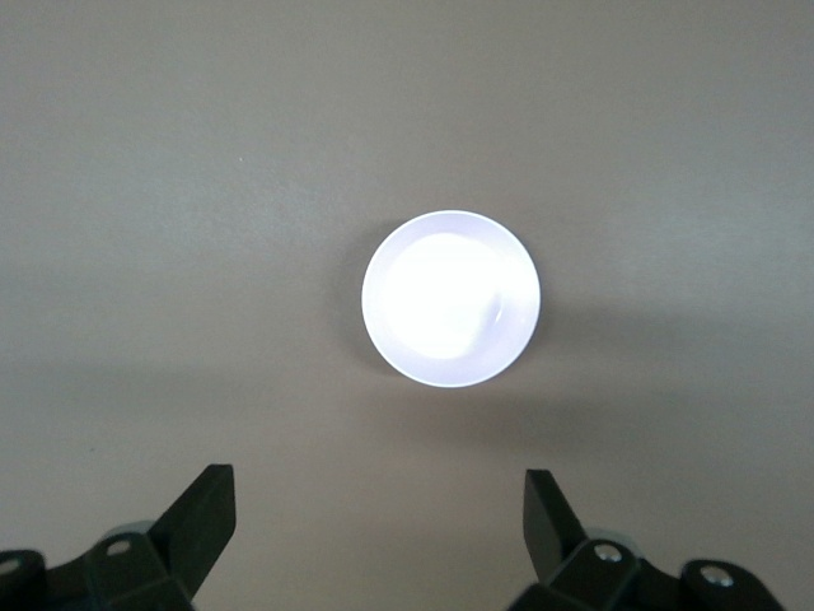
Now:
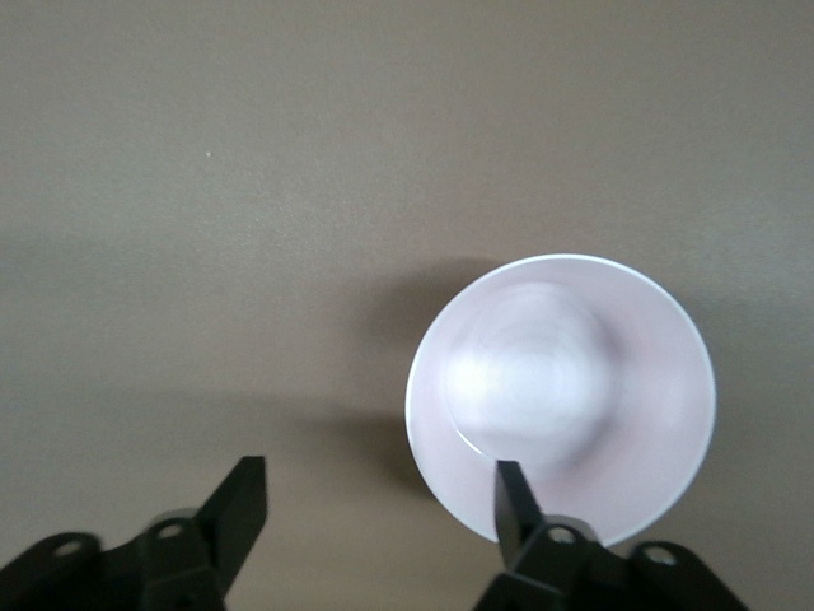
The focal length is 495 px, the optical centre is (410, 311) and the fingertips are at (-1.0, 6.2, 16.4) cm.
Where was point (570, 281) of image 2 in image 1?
[457, 230]
